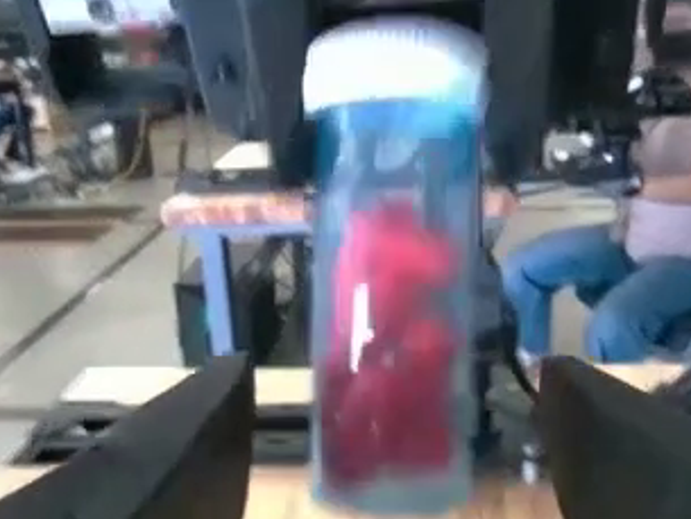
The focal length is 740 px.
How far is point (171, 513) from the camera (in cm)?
6.6
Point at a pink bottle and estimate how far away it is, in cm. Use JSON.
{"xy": [395, 268], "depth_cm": 10.3}
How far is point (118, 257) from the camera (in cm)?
407.8
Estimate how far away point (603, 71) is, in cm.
13.5
